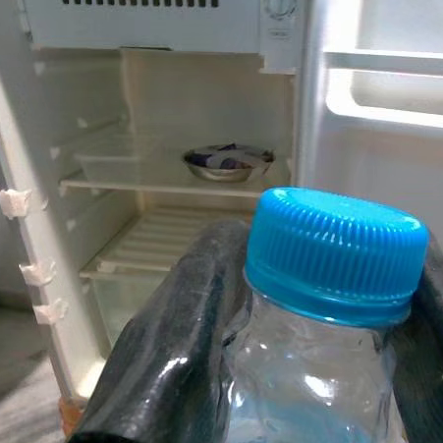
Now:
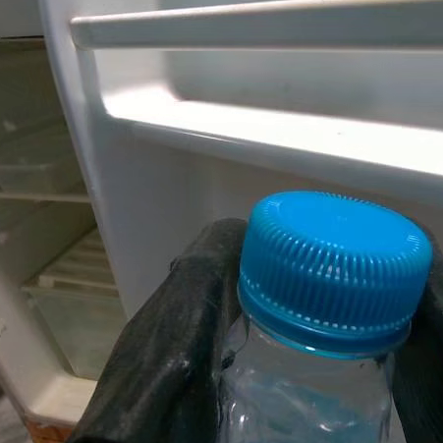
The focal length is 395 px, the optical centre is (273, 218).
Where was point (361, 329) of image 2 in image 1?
on the gripper
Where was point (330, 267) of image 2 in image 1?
moved
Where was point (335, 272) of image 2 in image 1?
moved
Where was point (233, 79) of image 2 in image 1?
[405, 94]
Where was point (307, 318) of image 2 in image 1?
moved
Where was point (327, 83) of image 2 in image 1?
out of view
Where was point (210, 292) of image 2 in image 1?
on the gripper
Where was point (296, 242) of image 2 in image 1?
moved
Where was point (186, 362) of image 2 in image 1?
on the gripper
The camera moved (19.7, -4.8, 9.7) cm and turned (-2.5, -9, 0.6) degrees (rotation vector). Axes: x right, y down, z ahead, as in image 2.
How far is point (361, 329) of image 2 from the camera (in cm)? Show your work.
Same point in image 1: it moves with the camera, so can't triangulate
Depth by eye ≈ 6.0 cm
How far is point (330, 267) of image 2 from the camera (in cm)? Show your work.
Same point in image 1: it moved, so can't triangulate
Depth by eye ≈ 5.8 cm
